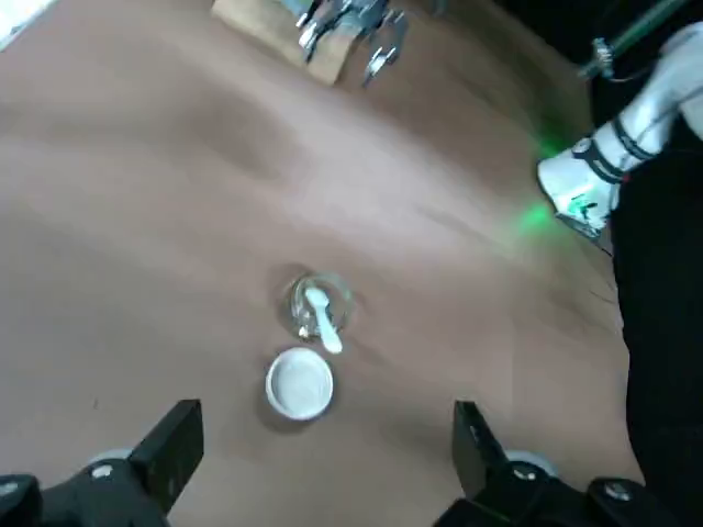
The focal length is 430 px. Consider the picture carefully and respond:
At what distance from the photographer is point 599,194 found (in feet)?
3.089

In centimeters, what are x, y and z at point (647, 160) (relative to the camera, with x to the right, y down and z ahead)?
(61.1, -22.6, 87.6)

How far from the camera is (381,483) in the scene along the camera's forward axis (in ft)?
1.767

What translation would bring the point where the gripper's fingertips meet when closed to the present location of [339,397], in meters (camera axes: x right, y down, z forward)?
(-0.009, 0.118, 0.402)

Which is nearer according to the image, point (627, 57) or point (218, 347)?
point (218, 347)

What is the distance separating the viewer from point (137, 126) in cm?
57.7

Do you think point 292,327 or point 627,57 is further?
point 627,57

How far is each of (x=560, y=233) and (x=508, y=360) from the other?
0.393 meters

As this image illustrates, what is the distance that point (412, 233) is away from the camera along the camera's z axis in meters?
0.742

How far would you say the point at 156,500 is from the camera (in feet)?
0.351

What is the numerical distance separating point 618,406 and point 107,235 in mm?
917

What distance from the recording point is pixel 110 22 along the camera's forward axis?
622mm

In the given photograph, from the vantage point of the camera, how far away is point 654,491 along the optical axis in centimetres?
75.0

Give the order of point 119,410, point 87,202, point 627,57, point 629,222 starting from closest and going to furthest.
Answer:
1. point 119,410
2. point 87,202
3. point 629,222
4. point 627,57

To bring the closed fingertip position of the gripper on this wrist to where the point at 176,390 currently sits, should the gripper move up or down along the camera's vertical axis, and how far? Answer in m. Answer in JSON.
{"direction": "down", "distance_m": 0.084}

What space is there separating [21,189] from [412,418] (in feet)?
1.841

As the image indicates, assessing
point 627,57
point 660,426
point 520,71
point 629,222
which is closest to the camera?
point 660,426

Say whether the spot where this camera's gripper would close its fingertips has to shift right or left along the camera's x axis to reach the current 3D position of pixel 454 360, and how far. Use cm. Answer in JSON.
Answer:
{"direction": "right", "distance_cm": 16.7}

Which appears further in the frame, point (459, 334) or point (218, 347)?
point (459, 334)

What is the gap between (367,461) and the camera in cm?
54.2

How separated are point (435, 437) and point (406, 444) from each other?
0.050 metres

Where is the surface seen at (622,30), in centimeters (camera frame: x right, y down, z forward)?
(80.9, -72.1, 127.1)

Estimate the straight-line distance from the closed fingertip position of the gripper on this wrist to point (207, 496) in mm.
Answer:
375

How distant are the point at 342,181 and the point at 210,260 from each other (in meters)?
0.269

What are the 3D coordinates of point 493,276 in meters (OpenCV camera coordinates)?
(0.262, 0.012, 0.797)

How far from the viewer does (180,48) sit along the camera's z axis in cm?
66.4

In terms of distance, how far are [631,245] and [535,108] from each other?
44.3 cm
